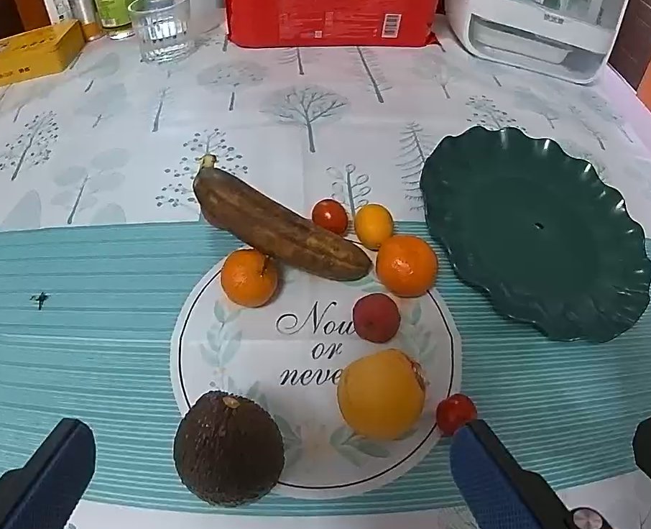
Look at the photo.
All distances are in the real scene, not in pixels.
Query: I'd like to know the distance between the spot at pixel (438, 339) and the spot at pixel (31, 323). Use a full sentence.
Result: Going straight from the spot at pixel (438, 339) to the spot at pixel (31, 323) covers 12.3 inches.
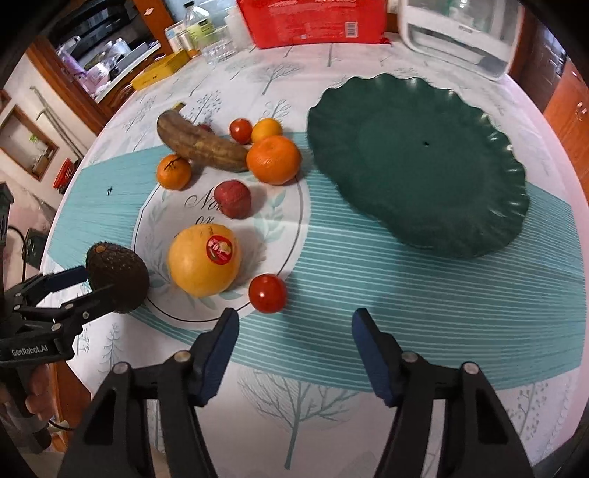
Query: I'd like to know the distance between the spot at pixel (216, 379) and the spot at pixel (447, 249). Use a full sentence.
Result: Going straight from the spot at pixel (216, 379) to the spot at pixel (447, 249) covers 6.0 inches.
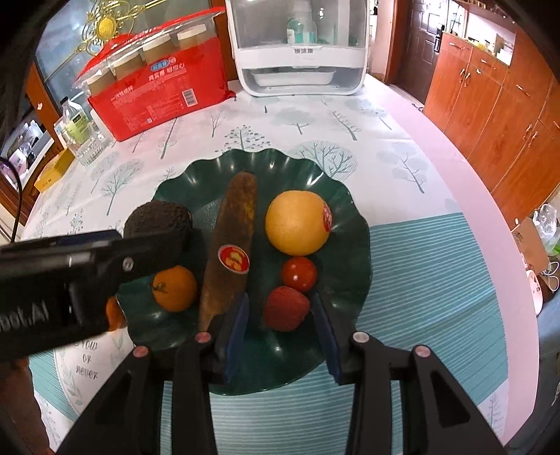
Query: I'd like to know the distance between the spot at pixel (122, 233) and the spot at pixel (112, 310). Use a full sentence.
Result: Going straight from the spot at pixel (122, 233) to the spot at pixel (112, 310) covers 4.5 inches.
